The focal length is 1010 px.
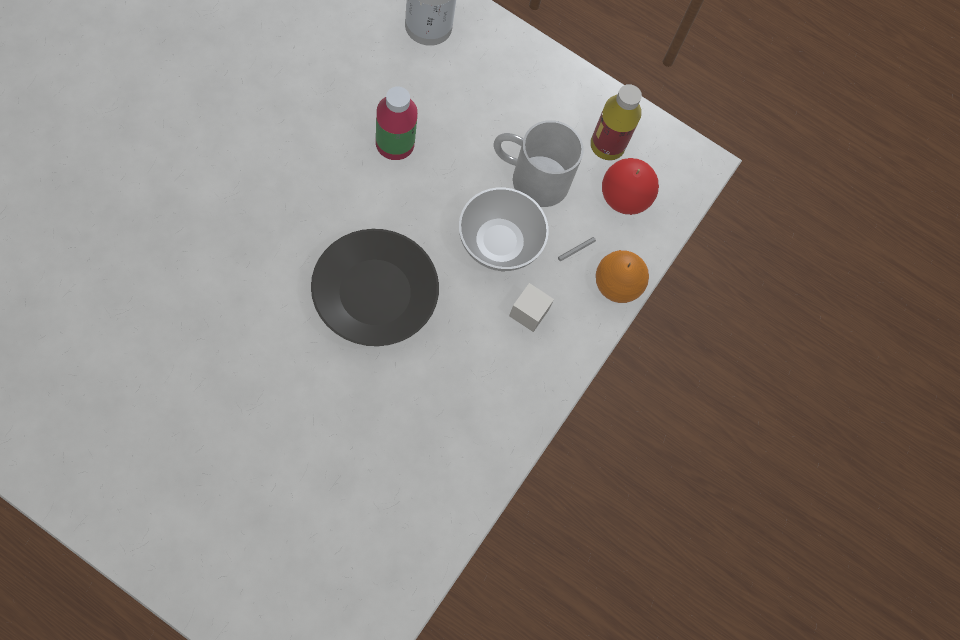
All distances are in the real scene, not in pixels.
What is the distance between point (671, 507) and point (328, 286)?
120.5 cm

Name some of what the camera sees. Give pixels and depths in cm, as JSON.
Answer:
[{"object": "block", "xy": [531, 307], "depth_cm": 126.2}]

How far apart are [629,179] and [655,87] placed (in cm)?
137.9

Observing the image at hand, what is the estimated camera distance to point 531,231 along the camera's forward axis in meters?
1.33

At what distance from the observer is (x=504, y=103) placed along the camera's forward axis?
141.0 cm

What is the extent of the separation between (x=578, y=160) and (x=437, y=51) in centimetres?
29.4

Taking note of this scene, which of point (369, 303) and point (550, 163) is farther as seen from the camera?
point (550, 163)

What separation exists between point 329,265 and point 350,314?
68 millimetres

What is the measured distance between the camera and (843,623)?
2157mm

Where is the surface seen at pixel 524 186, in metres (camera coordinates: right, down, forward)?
(0.059, -0.176, 1.329)

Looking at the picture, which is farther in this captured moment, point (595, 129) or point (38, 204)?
point (595, 129)

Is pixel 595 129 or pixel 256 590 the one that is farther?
pixel 595 129

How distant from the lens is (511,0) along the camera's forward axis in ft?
8.68

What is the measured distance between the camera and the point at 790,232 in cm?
248.9

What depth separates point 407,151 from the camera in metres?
1.35

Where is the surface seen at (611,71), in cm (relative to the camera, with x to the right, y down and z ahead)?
(33.9, -64.1, 260.1)

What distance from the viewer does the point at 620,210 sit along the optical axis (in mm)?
1334

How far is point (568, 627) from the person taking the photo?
2089 mm
